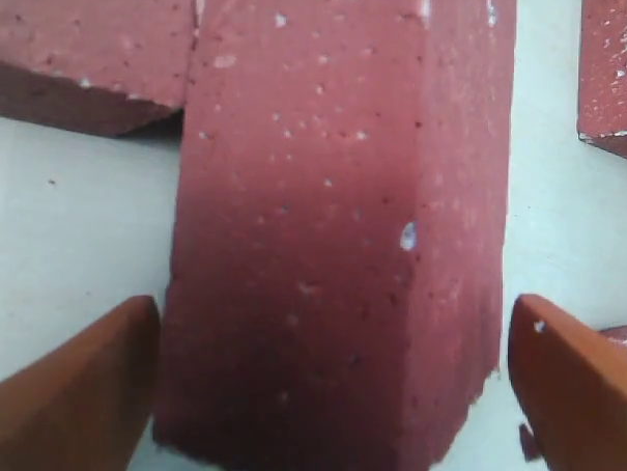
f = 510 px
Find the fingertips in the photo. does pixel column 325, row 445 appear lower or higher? Lower.
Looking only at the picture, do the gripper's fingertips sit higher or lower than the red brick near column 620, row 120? Lower.
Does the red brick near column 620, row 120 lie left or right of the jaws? Right.
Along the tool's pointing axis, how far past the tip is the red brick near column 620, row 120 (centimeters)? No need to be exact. 22 centimeters.
